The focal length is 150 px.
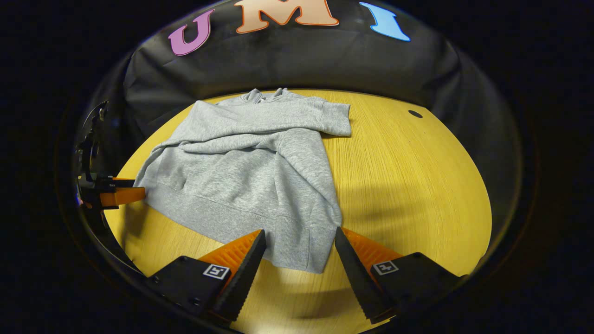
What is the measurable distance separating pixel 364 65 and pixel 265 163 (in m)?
0.51

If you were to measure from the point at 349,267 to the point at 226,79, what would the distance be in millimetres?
705

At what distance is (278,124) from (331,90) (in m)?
0.36

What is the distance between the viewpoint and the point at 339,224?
0.15m

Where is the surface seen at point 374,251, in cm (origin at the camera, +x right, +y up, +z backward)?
(6.0, -7.2, -8.8)

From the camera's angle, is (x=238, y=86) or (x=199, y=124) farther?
(x=238, y=86)

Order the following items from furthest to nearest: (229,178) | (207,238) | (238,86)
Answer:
(238,86) → (229,178) → (207,238)

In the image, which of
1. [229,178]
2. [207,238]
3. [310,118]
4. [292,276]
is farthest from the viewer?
[310,118]

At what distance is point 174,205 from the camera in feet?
0.54

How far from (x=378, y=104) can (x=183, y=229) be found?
591mm

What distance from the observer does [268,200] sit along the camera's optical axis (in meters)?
0.18

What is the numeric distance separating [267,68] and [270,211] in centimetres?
53.8

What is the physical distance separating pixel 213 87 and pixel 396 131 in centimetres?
70.2

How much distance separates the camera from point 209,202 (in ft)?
0.57

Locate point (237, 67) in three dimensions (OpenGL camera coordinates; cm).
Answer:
(-23.0, 44.5, -39.9)

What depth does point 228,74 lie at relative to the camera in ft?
1.39

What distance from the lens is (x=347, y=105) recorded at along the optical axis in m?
0.26

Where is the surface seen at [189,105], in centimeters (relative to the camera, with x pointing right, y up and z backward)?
(-54.2, 36.8, -52.6)

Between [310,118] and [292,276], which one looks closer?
[292,276]

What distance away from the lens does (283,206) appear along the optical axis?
0.514 ft

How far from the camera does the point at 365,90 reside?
43.8 cm

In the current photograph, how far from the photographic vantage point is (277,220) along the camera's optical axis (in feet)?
0.48
